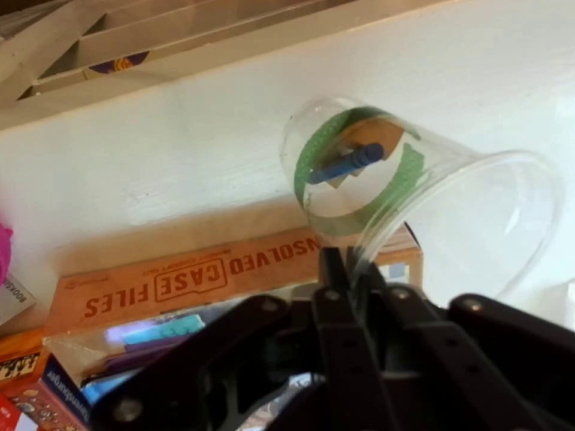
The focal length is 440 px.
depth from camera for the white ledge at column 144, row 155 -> 26.5 cm.
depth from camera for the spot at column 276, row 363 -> 12.1 cm.
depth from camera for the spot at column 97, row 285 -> 29.5 cm.
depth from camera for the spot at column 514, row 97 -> 28.6 cm.
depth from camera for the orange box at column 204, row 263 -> 30.0 cm.
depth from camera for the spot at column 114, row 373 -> 29.3 cm.
